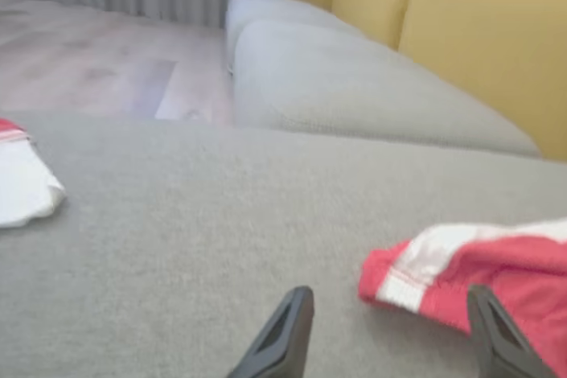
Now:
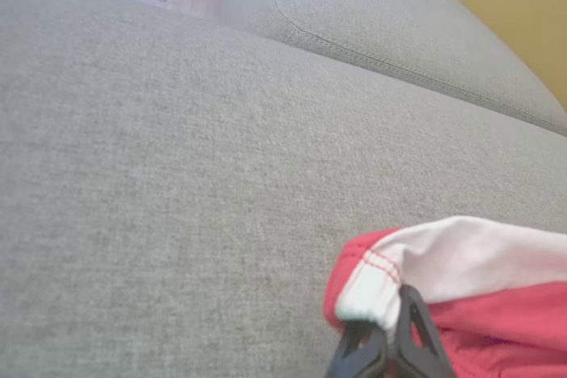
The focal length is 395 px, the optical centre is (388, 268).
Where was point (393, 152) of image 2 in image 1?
[343, 181]
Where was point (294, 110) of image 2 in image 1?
[273, 166]
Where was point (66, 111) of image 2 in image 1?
[137, 183]
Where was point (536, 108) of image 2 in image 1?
[500, 142]
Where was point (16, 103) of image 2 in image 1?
[111, 182]
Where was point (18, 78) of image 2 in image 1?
[109, 170]
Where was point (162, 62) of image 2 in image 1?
[188, 151]
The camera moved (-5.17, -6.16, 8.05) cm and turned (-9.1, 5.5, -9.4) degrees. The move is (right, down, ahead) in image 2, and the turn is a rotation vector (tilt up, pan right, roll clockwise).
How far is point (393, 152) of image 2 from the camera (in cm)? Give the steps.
Match in image 1: (343, 181)
Lens distortion: small
Corrected for the turn = (343, 181) rotated by (9.1, -5.5, 9.4) degrees = (322, 101)
Disparity in x = 322 - 393 = -71 px
Pixels from centre = 322 - 388 = -66 px
Depth = (focal length * move right - pixels from centre * move ahead) / disparity = (395 * (-5.17) - (-66) * 8.05) / (-71) = (-2042.15 - (-531.3)) / (-71) = -1510.85 / (-71) = 21.3 cm
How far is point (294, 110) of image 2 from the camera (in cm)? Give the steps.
Match in image 1: (273, 166)
Lens distortion: small
Corrected for the turn = (273, 166) rotated by (9.1, -5.5, 9.4) degrees = (248, 68)
Disparity in x = 248 - 294 = -46 px
Pixels from centre = 248 - 388 = -140 px
Depth = (focal length * move right - pixels from centre * move ahead) / disparity = (395 * (-5.17) - (-140) * 8.05) / (-46) = (-2042.15 - (-1127)) / (-46) = -915.15 / (-46) = 19.9 cm
